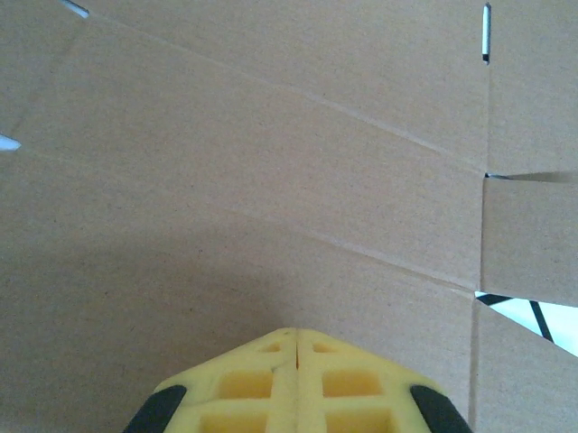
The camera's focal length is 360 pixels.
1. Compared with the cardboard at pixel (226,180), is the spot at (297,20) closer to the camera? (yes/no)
no
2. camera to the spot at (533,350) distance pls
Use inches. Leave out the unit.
4.6
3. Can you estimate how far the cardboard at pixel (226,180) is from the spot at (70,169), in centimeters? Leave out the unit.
4.2
